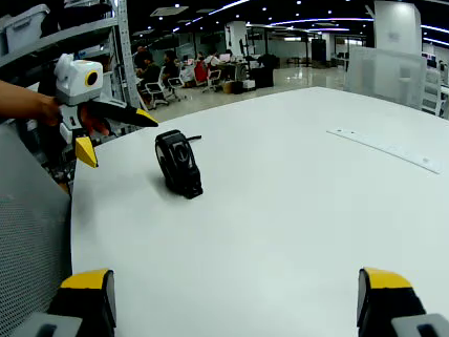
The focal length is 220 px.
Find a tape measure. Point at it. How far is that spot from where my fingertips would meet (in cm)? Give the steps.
Where the fingertips would meet: pixel (245, 269), depth ≈ 12.5 cm
Tape measure: pixel (178, 163), depth ≈ 31.7 cm
Ahead = object depth - fingertip depth = 31.7 - 12.5 = 19.2 cm
Right of the fingertips ≈ -9.2 cm
Down from the fingertips ≈ -6.9 cm
Straight-line distance = √(ahead² + right² + down²) = √(19.2² + (-9.2)² + (-6.9)²) = 22.4 cm
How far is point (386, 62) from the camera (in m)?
0.85
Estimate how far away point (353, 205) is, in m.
0.28
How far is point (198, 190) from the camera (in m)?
0.33
